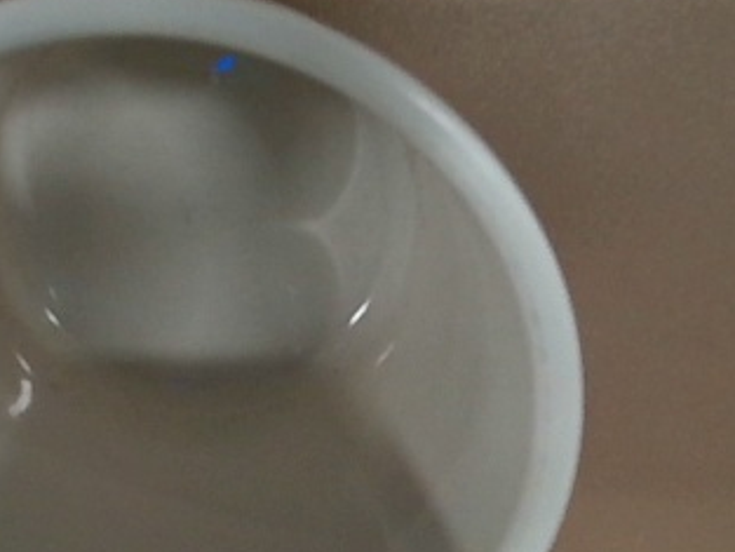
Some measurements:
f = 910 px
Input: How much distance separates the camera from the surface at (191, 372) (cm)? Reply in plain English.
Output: The camera is 18.7 cm from the surface at (191, 372).
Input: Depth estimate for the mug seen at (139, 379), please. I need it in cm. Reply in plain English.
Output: Roughly 18.6 cm from the viewpoint.
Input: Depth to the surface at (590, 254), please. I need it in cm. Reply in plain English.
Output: Roughly 19.0 cm from the viewpoint.
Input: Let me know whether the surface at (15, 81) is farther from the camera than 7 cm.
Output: Yes
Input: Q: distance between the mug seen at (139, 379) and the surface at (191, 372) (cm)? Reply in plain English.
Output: Straight line: 1.1 cm.
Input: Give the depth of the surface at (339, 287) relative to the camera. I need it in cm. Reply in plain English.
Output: 18.5 cm.
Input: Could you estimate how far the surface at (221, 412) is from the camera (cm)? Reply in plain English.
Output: The camera is 18.4 cm from the surface at (221, 412).
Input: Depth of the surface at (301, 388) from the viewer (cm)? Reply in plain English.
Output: The depth is 18.5 cm.
